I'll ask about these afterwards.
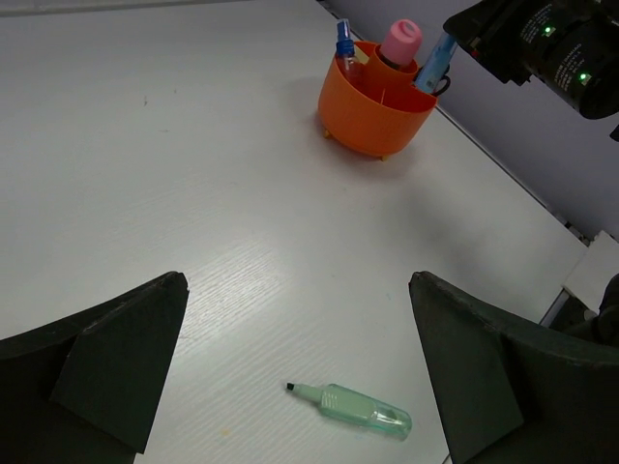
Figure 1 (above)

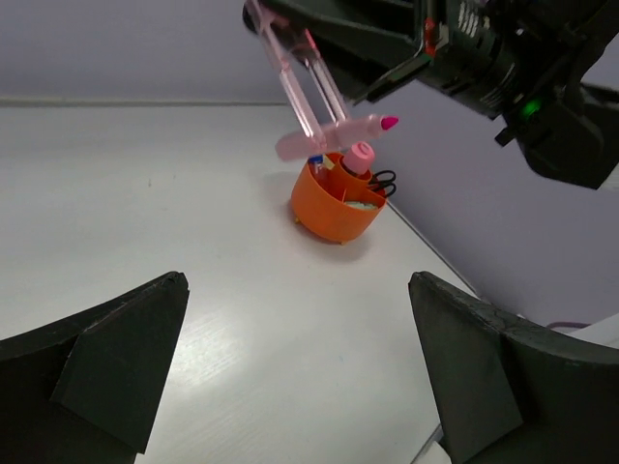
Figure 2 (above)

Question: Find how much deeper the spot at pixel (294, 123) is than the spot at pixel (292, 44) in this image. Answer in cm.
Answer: 69.7

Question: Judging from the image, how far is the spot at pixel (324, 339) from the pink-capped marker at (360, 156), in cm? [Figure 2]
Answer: 27.3

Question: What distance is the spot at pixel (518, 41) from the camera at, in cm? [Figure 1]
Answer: 33.0

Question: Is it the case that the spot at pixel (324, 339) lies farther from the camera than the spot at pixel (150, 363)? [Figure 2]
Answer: Yes

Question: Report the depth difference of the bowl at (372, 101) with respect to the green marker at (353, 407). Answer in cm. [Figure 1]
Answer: 11.6

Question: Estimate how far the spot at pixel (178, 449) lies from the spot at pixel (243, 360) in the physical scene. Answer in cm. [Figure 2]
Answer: 11.2

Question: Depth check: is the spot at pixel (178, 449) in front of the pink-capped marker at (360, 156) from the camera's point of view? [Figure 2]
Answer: Yes

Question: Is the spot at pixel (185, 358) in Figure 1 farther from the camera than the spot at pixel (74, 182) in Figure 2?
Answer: No

